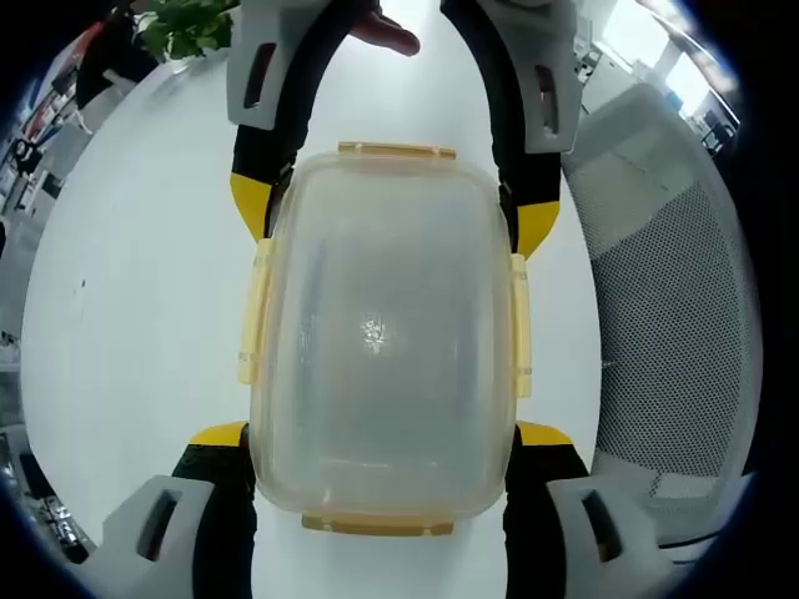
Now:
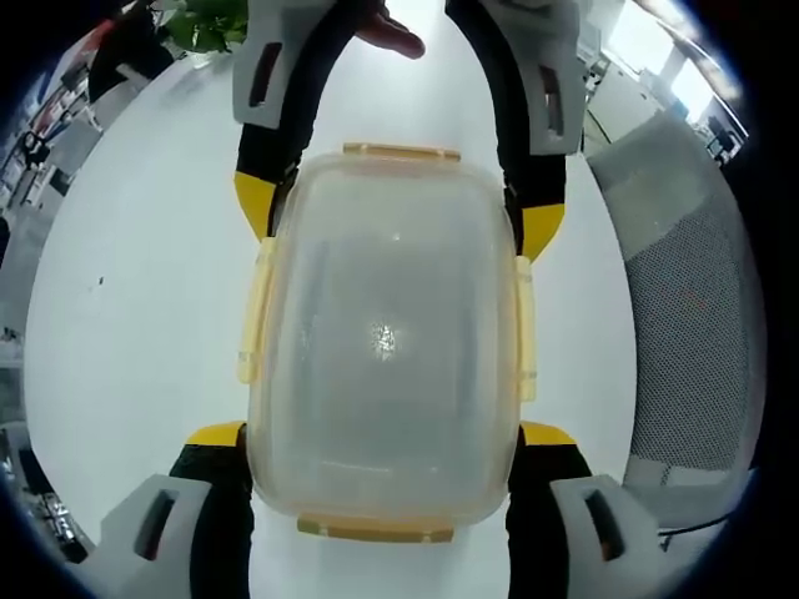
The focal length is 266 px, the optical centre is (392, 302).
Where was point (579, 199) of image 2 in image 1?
hidden
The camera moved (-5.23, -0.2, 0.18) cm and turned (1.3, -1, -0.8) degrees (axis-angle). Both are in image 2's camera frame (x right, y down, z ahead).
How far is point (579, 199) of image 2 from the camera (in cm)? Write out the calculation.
Match in image 1: hidden, so can't triangulate
Depth by eye ≈ 21.2 cm
